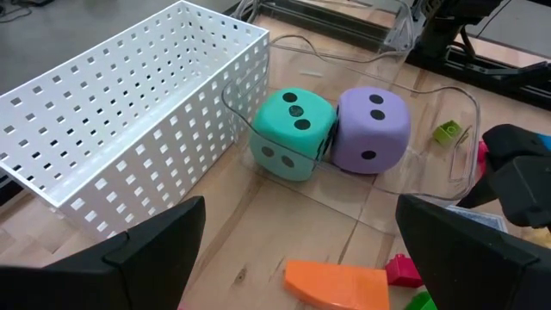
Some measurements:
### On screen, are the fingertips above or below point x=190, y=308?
above

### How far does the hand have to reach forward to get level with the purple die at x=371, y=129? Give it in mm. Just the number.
204

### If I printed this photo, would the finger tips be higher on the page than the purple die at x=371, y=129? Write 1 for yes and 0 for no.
0

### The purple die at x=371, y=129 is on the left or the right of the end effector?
right

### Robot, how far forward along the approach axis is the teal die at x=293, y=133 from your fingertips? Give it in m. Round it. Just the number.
0.19

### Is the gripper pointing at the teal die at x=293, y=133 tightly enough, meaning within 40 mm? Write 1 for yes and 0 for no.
1

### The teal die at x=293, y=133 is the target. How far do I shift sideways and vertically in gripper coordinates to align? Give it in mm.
right by 5; down by 21

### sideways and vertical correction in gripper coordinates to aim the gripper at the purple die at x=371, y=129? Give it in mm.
right by 93; down by 20

